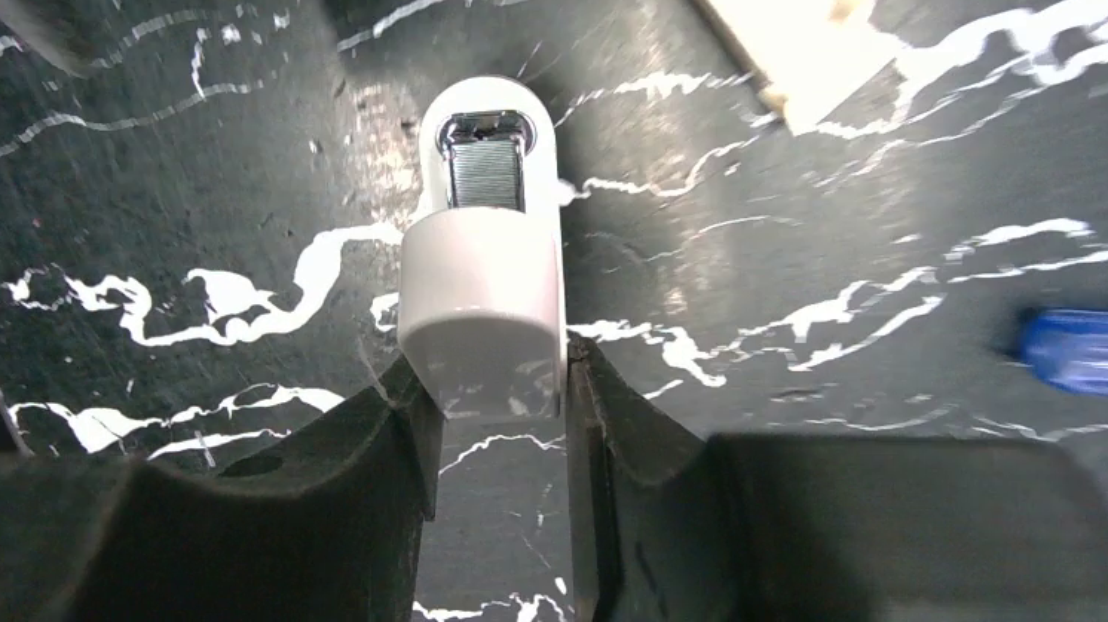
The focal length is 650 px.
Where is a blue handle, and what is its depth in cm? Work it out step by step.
Pixel: (1096, 354)
Edge pixels: (1093, 393), (1099, 312)
Span in the image = sqrt((1099 - 1093)**2 + (393 - 312)**2) = 81 px
True span ~ 2.2 cm
Depth = focal length * true span / span in the image = 650 * 2.2 / 81 = 17.7 cm
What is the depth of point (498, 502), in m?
0.20
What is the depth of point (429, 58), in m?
0.16
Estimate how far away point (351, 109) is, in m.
0.17
